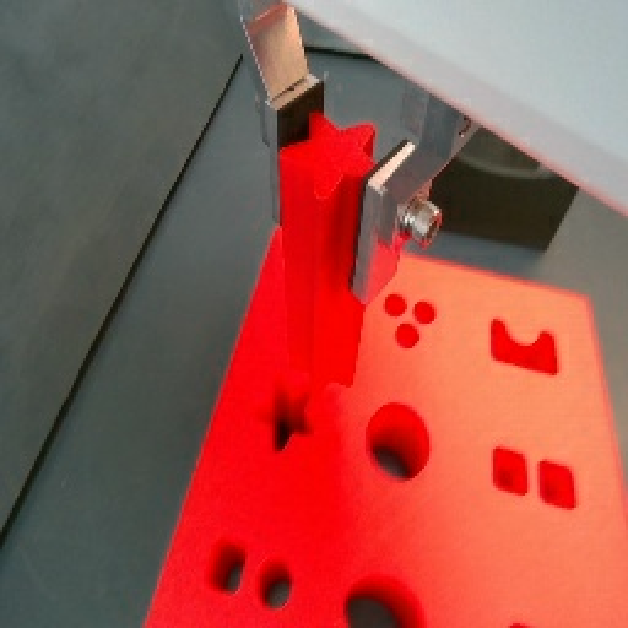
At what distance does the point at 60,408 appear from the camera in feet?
0.918

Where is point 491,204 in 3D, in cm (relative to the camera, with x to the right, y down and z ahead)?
(16.5, -7.5, 34.1)

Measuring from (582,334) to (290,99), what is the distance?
238 mm

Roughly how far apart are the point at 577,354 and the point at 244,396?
8.49 inches

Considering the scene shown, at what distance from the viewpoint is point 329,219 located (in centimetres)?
12.2

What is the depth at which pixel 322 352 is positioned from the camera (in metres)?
0.163

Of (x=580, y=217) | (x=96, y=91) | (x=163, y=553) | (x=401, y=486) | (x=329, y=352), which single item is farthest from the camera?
(x=580, y=217)

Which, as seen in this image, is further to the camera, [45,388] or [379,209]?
[45,388]

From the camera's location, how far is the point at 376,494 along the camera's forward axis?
0.679 ft

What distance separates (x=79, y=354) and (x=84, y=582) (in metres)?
0.126

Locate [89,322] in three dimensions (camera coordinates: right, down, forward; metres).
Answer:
(-0.175, 0.004, 0.307)

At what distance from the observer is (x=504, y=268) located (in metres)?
0.348

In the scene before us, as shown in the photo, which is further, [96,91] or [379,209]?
[96,91]

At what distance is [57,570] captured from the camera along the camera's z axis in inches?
9.30

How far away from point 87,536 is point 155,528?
0.044 meters

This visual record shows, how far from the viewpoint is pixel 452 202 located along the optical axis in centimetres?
34.9

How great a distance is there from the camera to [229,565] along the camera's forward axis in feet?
0.692

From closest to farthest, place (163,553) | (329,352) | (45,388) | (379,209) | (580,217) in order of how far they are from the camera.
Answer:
(379,209)
(329,352)
(163,553)
(45,388)
(580,217)

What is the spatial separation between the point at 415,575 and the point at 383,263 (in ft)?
0.419

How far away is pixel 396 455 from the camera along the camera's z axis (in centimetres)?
25.4

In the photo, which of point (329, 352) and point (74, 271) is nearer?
point (329, 352)

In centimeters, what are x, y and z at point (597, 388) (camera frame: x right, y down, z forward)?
(18.0, 3.4, 23.6)
